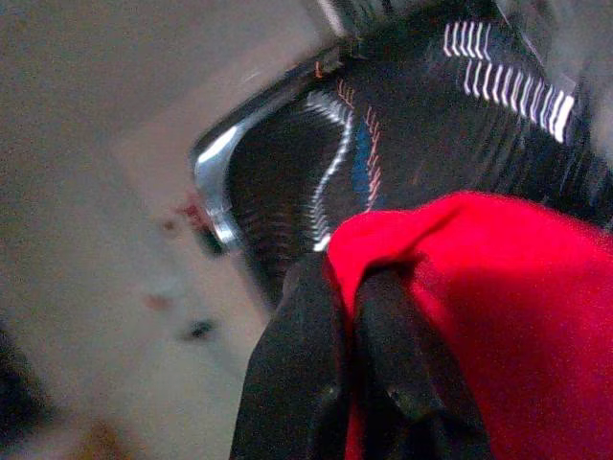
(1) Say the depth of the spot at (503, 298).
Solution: 8.2 centimetres.
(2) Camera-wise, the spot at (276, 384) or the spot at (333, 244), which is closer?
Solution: The spot at (276, 384).
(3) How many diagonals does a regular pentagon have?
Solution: Five
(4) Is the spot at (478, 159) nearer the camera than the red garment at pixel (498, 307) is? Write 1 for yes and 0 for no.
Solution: 0
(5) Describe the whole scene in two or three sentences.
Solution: A black gripper reaches in from the bottom of the view, with bright red fabric at its fingers. Behind it is a dark object with a shiny metallic-looking rim and streaks of light, set against a pale grey-beige surface. The background is heavily blurred, as if the camera was moving.
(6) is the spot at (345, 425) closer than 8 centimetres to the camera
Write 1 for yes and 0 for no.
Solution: 1
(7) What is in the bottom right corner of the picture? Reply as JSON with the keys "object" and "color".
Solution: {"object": "cloth", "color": "red"}
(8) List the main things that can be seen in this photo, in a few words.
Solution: Red cloth, black gripper fingers, dark object with a shiny rim
